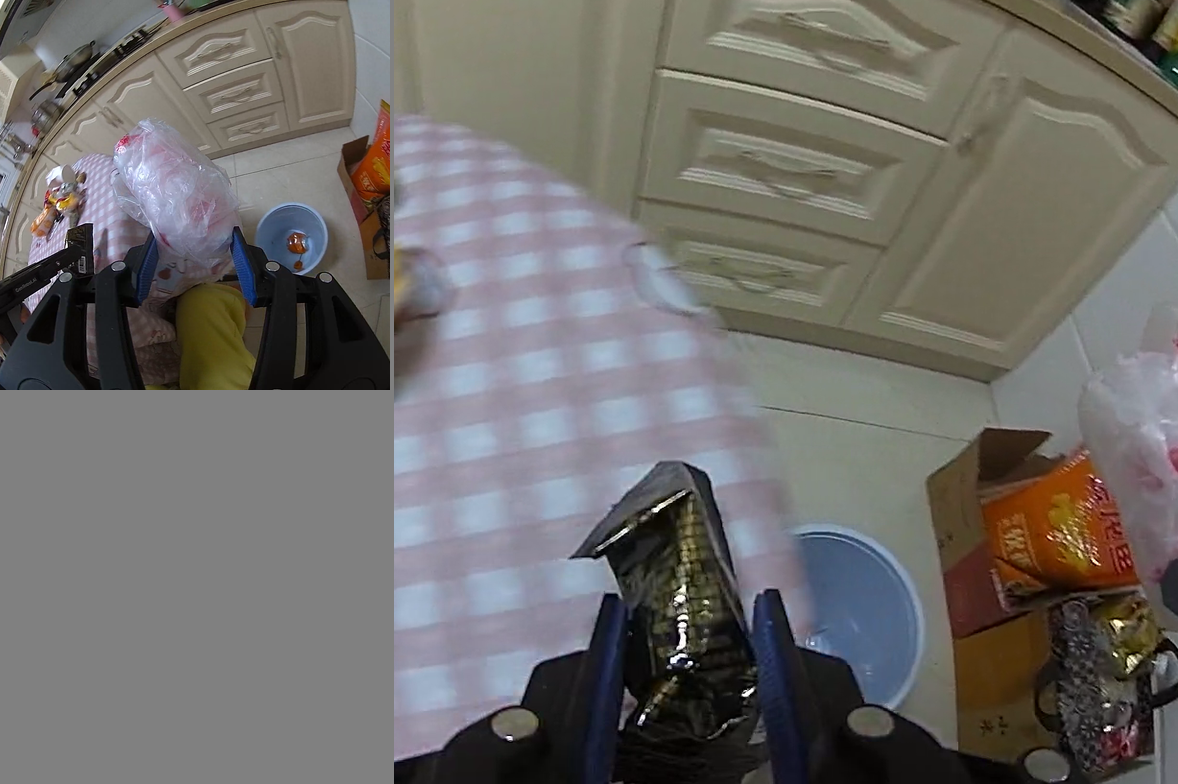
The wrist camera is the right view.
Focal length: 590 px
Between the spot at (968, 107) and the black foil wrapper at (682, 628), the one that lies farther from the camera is the spot at (968, 107).
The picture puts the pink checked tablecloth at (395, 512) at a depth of 143 millimeters.
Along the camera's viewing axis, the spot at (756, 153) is 791 millimeters out.
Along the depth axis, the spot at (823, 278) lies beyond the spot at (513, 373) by 835 millimeters.
